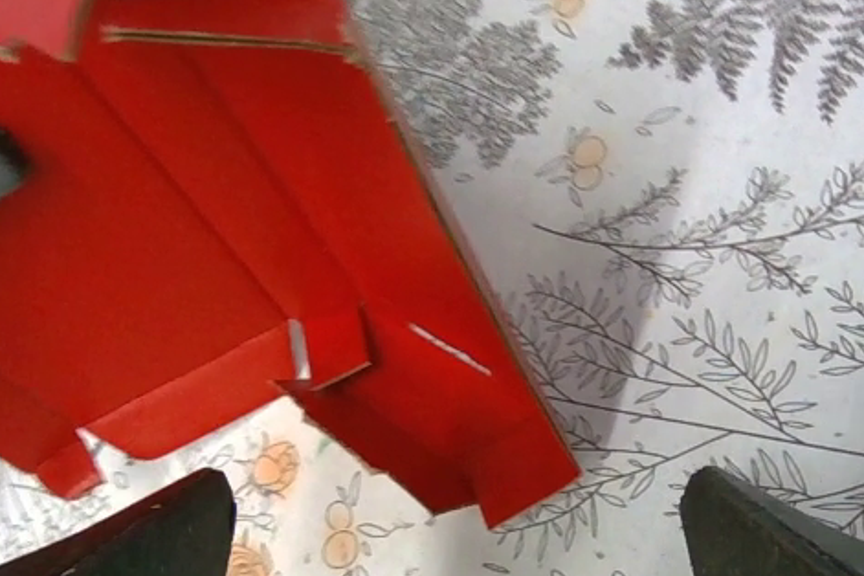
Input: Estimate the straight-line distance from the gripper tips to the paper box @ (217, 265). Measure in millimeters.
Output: 113 mm.
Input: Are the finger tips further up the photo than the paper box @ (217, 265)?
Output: No.
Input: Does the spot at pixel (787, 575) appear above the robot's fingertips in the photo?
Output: No.
